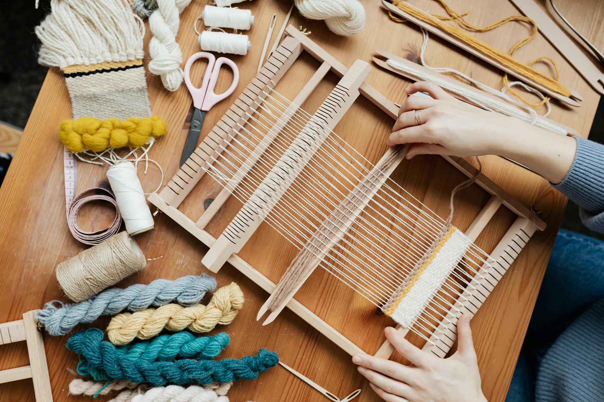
<question>Estimate depth: the pink handled scissors. (in cm) Reply in plain English.</question>
<answer>About 66.8 cm from the camera.</answer>
<question>Not the length, the width: how wide is the pale yellow yarn skein @ (177, 317), in cm? Reply in plain English.</question>
<answer>3.4 cm wide.</answer>
<question>Estimate the distance between the camera and the pale yellow yarn skein @ (177, 317). (in cm) Reply in plain English.</question>
<answer>61.4 cm.</answer>
<question>Work out how long the teal yarn skein @ (180, 370) is. (in cm) Reply in plain English.</question>
<answer>It's 24.4 cm long.</answer>
